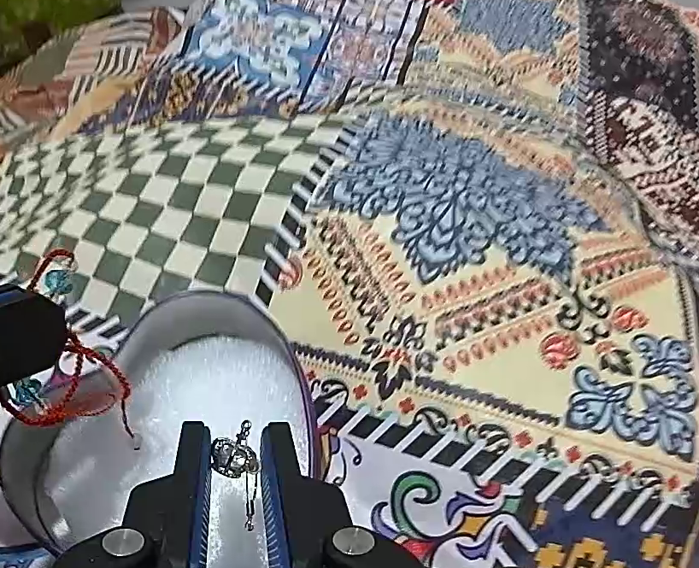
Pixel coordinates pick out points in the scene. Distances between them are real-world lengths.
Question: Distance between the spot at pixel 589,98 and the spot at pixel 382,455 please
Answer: 430 millimeters

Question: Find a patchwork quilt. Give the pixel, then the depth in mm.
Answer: 498,276, 191 millimeters

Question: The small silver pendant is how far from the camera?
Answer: 127 millimeters

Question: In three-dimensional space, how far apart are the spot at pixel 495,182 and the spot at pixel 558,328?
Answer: 81 millimeters

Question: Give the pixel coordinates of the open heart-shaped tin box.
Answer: 157,335

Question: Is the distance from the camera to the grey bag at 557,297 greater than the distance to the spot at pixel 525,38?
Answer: can't see any grey bag

